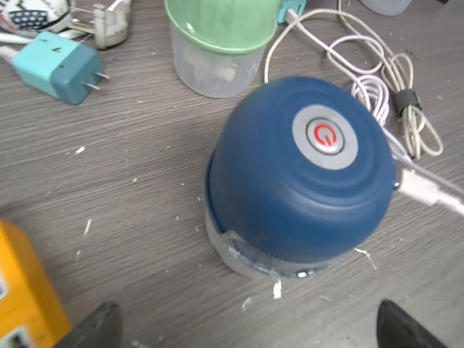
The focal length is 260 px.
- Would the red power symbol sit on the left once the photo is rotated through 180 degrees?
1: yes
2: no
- 1
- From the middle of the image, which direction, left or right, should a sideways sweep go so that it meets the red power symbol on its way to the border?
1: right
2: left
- 1
